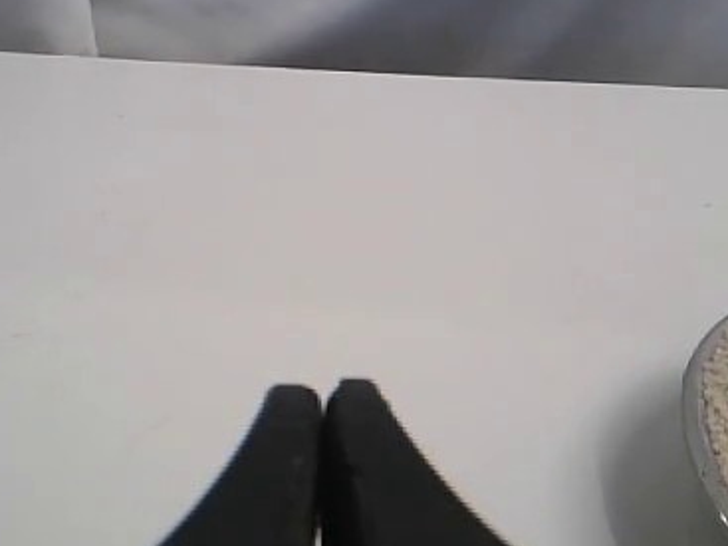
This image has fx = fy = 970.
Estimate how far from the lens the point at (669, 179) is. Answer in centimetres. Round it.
55 centimetres
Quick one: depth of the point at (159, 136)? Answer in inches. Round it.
22 inches
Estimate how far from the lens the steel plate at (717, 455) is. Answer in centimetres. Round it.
32 centimetres
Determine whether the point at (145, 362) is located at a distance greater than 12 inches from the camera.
Yes
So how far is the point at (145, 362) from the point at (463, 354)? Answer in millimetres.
134 millimetres
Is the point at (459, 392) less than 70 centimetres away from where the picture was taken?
Yes
